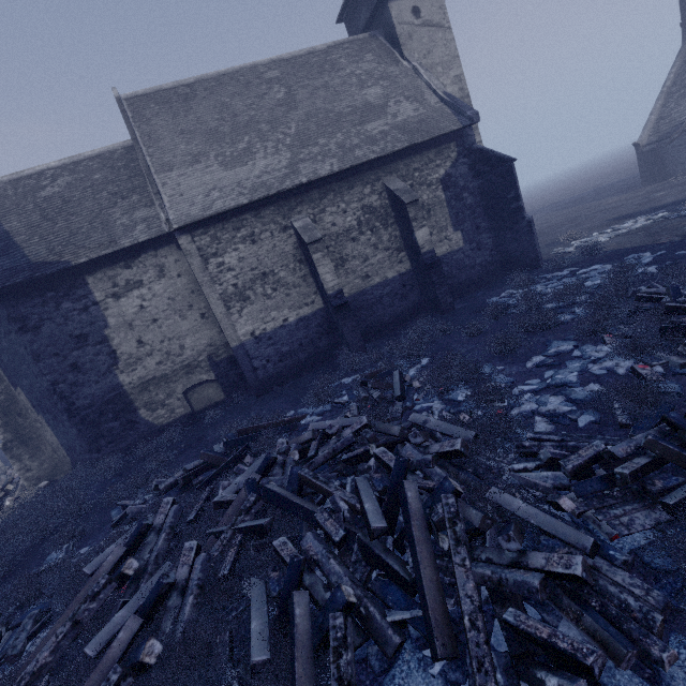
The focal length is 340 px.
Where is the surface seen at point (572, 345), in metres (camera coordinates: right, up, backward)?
(5.17, -0.06, -7.71)

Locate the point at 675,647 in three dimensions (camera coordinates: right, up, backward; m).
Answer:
(2.62, -2.40, -2.70)

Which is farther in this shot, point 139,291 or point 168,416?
point 168,416

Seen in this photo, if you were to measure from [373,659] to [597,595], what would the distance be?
2.24 meters

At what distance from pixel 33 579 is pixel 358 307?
12133 mm

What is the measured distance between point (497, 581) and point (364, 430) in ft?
12.4

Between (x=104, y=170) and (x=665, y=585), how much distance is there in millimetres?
18986

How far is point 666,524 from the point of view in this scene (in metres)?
3.17

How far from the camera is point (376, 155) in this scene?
13.6 m

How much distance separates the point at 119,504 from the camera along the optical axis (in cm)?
895

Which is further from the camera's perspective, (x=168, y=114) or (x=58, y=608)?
(x=168, y=114)

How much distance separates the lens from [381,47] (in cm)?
1666

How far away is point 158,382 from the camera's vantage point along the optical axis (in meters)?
13.2

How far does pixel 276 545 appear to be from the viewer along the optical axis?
478 cm

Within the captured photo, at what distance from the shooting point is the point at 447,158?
15023 millimetres

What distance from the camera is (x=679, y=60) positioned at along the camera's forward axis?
977 inches

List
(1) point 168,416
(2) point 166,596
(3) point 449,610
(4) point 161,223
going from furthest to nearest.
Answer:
(1) point 168,416 → (4) point 161,223 → (2) point 166,596 → (3) point 449,610

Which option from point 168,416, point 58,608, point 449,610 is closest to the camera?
point 449,610

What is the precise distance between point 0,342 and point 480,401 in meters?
16.2

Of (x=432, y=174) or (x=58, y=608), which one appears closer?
(x=58, y=608)

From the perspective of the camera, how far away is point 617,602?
3049 mm

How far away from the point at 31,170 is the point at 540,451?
65.3 ft

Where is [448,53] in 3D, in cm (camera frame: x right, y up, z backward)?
(521, 1432, -1694)
